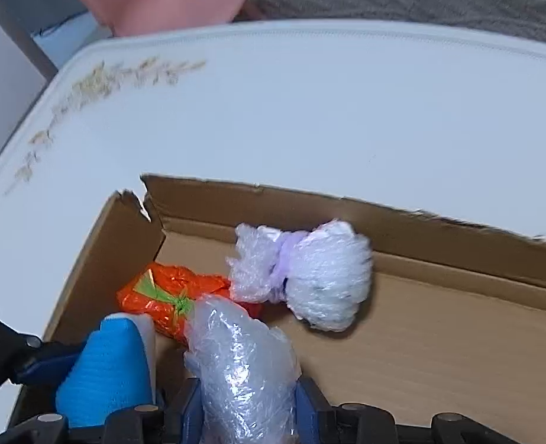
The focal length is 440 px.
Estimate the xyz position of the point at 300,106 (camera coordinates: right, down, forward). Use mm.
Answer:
(17, -73, 272)

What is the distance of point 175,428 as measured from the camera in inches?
3.62

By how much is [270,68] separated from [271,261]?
170 mm

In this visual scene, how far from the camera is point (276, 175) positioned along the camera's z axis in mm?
246

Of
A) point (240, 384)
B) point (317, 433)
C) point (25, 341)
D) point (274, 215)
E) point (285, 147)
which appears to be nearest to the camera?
point (317, 433)

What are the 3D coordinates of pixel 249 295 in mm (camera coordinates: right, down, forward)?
(-10, 31, 185)

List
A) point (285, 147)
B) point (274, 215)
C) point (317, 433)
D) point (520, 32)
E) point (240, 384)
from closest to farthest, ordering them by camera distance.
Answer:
point (317, 433) → point (240, 384) → point (274, 215) → point (285, 147) → point (520, 32)

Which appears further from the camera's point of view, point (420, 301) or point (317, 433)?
point (420, 301)

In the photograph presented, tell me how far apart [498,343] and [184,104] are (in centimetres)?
25.4

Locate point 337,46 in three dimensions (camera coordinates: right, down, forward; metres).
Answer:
(0.046, -0.126, 0.297)

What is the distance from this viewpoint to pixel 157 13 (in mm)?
855

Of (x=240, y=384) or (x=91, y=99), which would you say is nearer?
(x=240, y=384)

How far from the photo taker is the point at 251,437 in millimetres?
115

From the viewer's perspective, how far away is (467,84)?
0.824ft

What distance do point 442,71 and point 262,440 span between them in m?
0.246

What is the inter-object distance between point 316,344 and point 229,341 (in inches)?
2.68

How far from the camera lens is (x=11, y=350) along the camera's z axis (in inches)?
5.77

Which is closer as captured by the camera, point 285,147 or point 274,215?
point 274,215

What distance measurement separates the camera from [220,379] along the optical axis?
124mm

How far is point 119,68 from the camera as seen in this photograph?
0.384 meters

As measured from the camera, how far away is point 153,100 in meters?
0.331

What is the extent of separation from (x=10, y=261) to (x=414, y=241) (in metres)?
0.276

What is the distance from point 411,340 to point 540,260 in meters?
0.065
